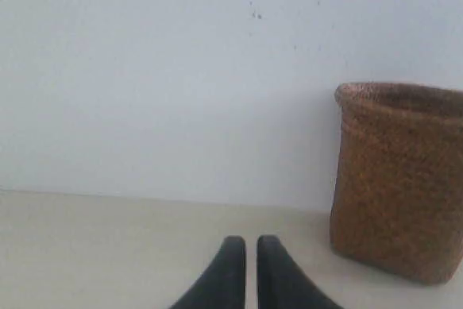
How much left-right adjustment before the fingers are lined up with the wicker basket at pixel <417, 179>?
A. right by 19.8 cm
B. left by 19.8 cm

A. right by 19.8 cm

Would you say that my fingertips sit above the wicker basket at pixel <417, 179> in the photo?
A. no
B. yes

A. no

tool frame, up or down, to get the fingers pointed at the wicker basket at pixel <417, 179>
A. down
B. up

A. down

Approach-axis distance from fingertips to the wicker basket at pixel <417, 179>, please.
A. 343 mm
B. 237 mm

A. 343 mm

